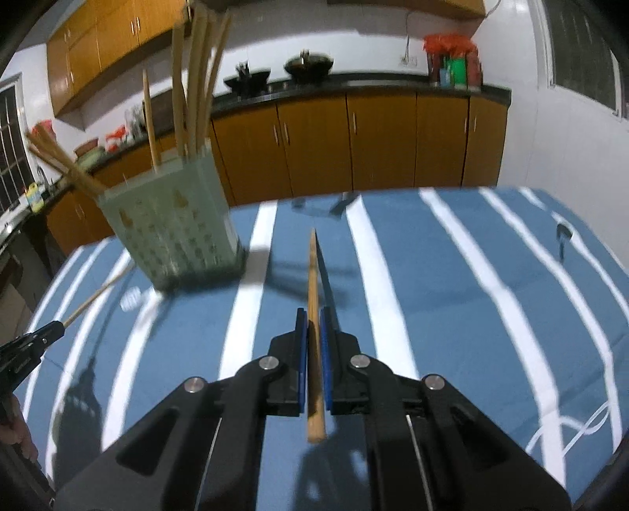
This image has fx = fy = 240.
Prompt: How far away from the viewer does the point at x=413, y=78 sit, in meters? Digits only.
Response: 1.359

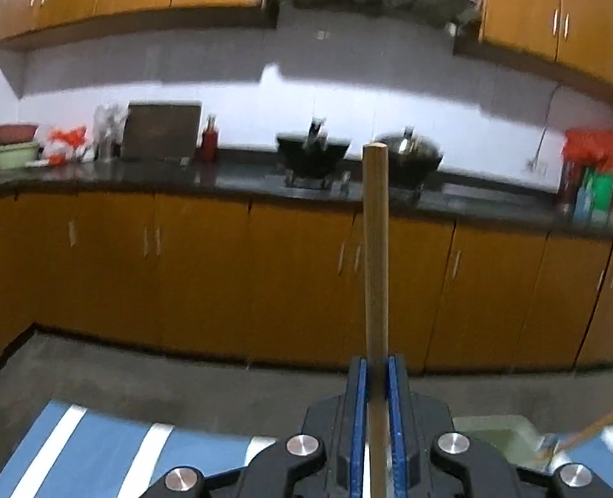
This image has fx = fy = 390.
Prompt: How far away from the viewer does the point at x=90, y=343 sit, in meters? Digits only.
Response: 1.628

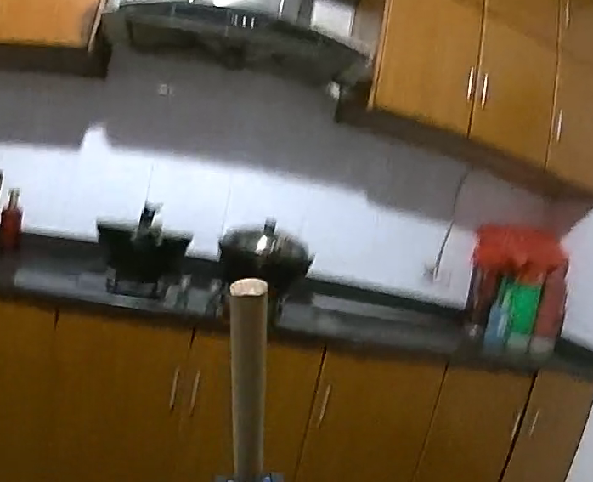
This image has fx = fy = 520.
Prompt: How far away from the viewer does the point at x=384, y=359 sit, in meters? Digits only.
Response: 1.501

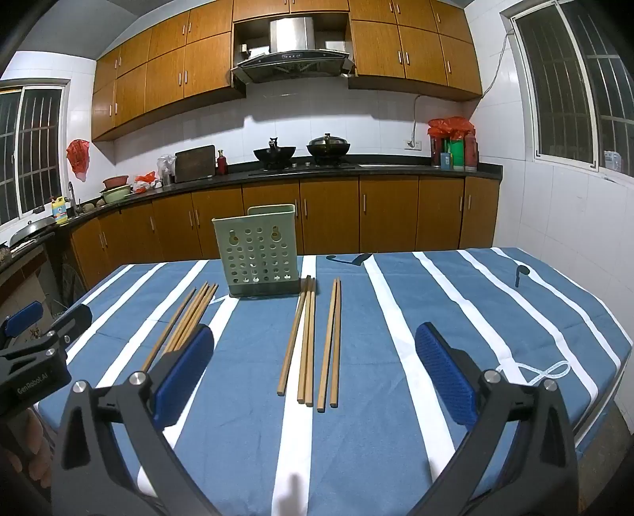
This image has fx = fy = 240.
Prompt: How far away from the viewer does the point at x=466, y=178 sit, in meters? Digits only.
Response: 1.423

